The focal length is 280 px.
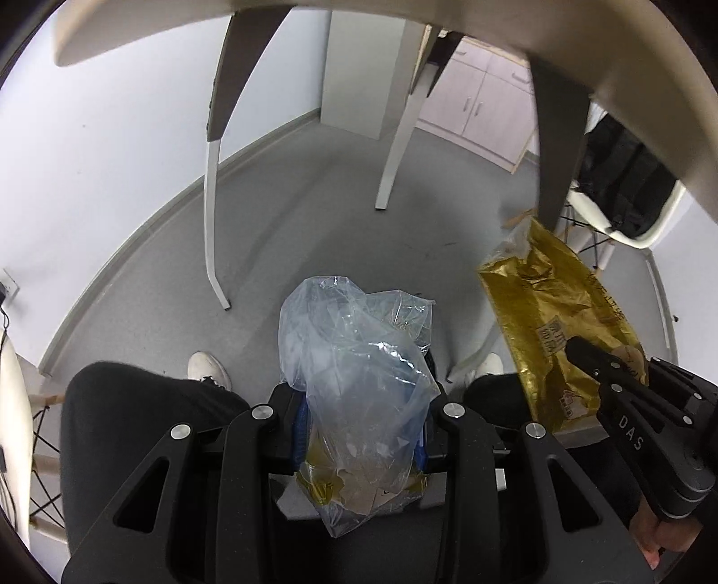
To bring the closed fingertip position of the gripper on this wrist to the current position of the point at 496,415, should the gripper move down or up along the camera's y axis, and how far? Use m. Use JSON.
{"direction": "down", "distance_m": 0.205}

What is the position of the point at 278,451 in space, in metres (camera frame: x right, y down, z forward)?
(-0.022, 0.044, 0.067)

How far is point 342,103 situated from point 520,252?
1.49m

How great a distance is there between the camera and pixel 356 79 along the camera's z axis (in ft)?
3.60

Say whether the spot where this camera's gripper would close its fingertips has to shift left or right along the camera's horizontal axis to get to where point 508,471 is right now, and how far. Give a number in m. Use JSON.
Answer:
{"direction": "right", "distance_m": 0.047}

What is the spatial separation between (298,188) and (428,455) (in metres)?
1.12

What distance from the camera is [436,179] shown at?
122.0 centimetres

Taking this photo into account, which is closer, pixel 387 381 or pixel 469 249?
pixel 387 381

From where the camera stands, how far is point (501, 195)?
4.132 feet

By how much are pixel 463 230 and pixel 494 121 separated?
0.87 metres

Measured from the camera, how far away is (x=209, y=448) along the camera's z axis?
65mm

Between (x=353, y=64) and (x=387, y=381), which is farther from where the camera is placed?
(x=353, y=64)

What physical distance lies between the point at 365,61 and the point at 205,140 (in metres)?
0.85

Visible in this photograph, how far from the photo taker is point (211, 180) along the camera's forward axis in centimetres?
40.7

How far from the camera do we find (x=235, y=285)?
789mm

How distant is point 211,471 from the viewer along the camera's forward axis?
6.5 cm

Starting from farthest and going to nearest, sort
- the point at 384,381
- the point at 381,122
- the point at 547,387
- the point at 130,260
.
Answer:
1. the point at 381,122
2. the point at 130,260
3. the point at 547,387
4. the point at 384,381

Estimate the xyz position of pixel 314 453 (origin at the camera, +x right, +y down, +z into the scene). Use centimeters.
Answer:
(-1.5, 5.7, 8.7)

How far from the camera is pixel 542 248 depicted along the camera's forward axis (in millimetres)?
168

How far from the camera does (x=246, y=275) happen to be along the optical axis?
813 millimetres

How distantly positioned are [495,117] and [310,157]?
1.10m

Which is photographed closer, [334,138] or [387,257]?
[387,257]

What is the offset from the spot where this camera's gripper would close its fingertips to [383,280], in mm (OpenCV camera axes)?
(86, -85, 737)

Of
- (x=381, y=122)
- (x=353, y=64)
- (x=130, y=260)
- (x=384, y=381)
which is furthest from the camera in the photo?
(x=381, y=122)

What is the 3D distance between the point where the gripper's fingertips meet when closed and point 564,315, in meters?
0.15

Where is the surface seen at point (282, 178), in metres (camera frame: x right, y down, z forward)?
(-0.317, -0.503, 1.076)

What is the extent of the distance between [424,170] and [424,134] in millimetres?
480
